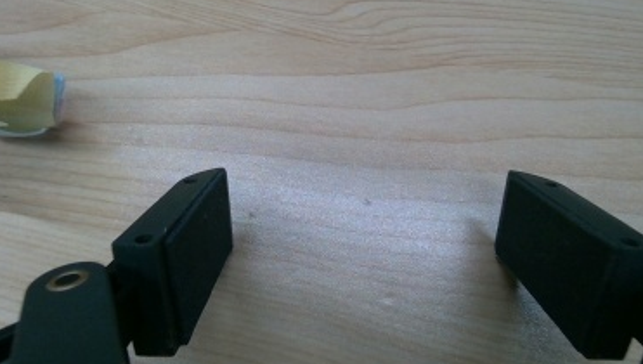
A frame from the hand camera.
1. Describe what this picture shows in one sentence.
Two black gripper fingers are held apart over a pale surface with a wavy grain, and a yellowish item is partly visible at the left edge.
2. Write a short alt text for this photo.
An open black gripper above a light tabletop, with nothing between its fingers.
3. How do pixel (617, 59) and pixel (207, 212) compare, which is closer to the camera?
Pixel (207, 212)
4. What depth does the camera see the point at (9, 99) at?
9.2 cm
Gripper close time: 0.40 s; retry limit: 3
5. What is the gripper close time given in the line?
0.40 s
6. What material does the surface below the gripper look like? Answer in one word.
Wood
